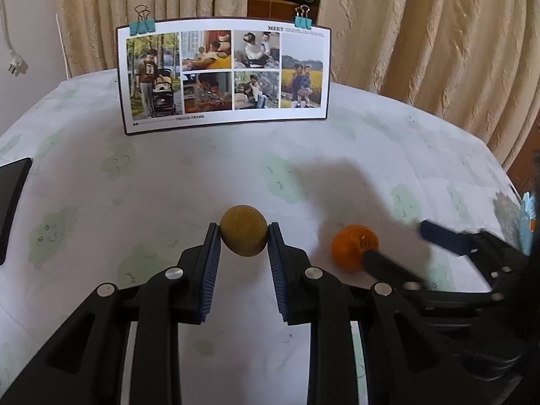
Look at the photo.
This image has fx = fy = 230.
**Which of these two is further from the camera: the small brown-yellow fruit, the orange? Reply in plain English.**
The orange.

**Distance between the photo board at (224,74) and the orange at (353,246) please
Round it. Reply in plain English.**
Approximately 24 centimetres.

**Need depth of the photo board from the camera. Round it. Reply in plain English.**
27 centimetres or so.

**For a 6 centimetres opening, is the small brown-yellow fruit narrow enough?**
yep

